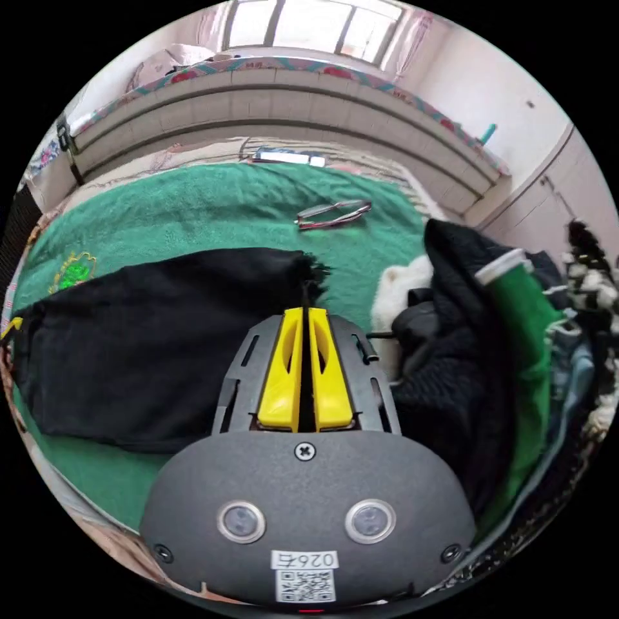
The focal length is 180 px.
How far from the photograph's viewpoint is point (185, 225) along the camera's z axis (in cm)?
28.0

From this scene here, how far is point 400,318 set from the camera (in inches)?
7.45

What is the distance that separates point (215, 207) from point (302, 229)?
18.7cm

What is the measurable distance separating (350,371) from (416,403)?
0.220ft

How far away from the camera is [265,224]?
31.9 cm

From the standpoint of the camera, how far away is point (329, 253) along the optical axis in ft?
1.047

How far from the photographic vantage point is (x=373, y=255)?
337 mm

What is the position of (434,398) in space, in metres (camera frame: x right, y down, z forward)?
(0.078, 0.054, 0.094)

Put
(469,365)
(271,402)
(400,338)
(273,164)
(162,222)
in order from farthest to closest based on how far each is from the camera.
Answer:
(273,164)
(162,222)
(400,338)
(469,365)
(271,402)

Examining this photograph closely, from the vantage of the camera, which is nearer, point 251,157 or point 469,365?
point 469,365

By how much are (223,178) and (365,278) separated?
38.6 centimetres

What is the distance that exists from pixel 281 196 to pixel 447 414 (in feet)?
1.404

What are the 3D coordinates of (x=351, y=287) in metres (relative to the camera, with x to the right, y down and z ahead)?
(0.066, -0.044, 0.302)

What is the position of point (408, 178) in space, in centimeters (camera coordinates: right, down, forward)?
(36.6, -51.3, 52.3)

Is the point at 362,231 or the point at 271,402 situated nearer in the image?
the point at 271,402

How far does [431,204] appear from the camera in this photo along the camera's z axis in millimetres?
489

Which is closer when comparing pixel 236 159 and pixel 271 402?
pixel 271 402

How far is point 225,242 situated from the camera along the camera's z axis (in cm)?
28.5

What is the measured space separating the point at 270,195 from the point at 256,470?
1.374 ft

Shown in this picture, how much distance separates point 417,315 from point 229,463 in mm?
192

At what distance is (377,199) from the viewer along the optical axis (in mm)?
386

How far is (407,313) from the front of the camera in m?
0.185

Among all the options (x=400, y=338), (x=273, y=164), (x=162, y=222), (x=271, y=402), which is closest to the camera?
(x=271, y=402)
